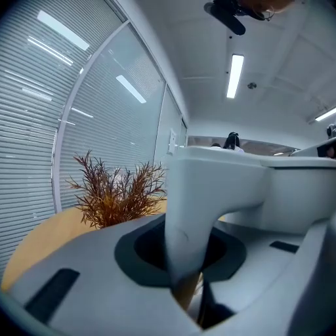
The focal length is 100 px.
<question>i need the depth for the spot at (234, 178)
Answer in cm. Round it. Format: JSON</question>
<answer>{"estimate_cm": 6}</answer>
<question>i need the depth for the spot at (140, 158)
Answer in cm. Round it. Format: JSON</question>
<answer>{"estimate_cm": 110}</answer>
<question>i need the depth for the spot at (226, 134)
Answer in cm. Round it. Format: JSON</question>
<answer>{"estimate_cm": 272}</answer>
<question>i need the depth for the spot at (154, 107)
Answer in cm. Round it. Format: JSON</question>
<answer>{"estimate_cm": 118}</answer>
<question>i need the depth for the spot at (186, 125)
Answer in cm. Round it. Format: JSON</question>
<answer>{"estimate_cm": 277}</answer>
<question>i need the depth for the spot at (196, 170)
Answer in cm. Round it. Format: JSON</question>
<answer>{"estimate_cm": 6}</answer>
